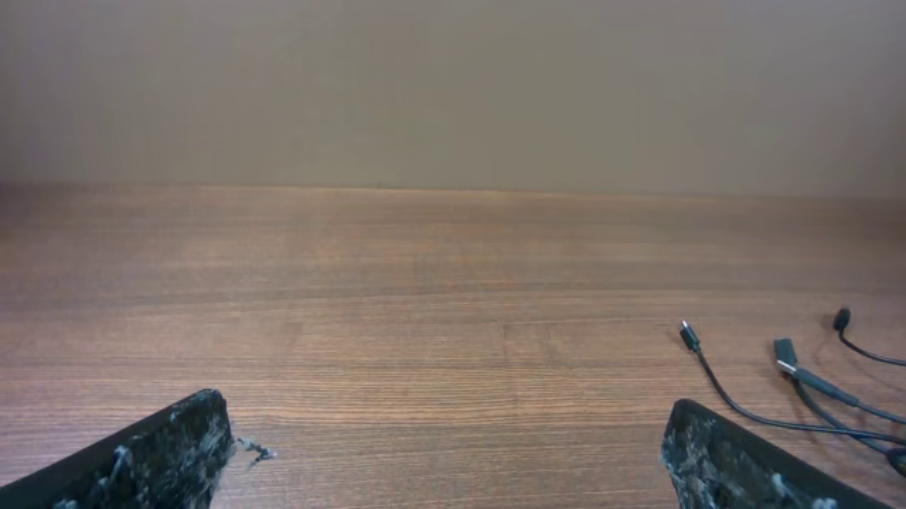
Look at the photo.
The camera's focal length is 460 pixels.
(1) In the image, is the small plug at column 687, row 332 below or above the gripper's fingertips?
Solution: Above
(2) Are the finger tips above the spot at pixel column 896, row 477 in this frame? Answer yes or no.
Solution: Yes
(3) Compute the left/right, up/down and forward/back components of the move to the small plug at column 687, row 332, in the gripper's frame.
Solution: Right by 19.1 centimeters, down by 14.9 centimeters, forward by 23.8 centimeters
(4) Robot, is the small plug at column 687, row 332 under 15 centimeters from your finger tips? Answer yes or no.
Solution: No
